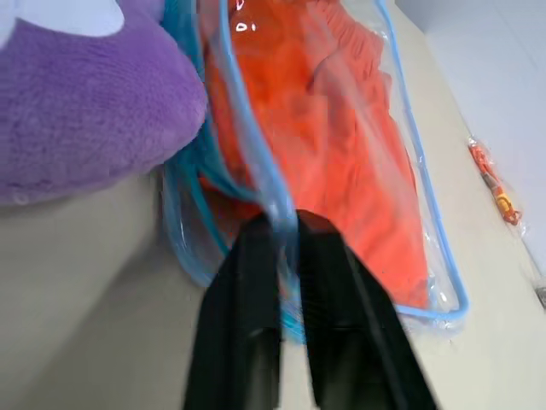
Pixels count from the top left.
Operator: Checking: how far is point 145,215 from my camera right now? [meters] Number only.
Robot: 0.107
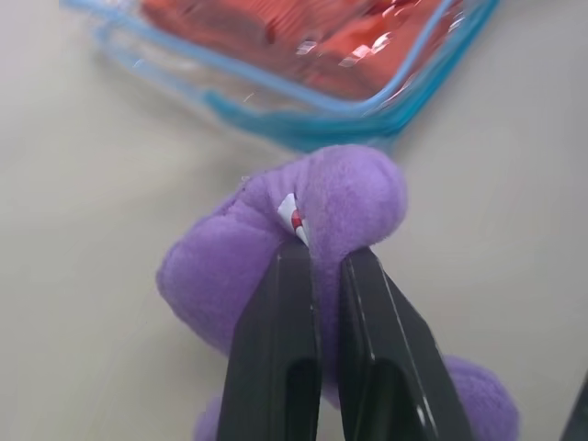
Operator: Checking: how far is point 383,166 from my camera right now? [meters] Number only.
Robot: 0.085
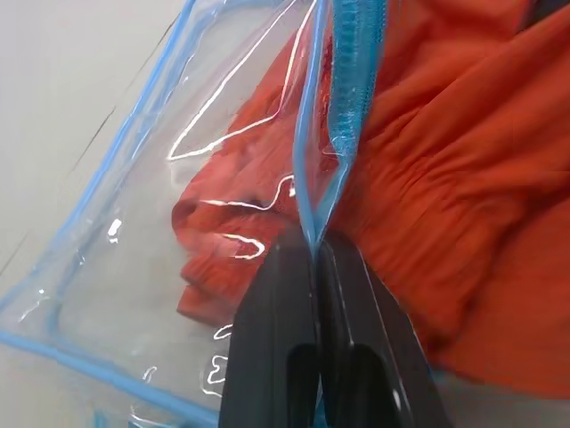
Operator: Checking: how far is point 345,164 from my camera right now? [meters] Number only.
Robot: 0.095
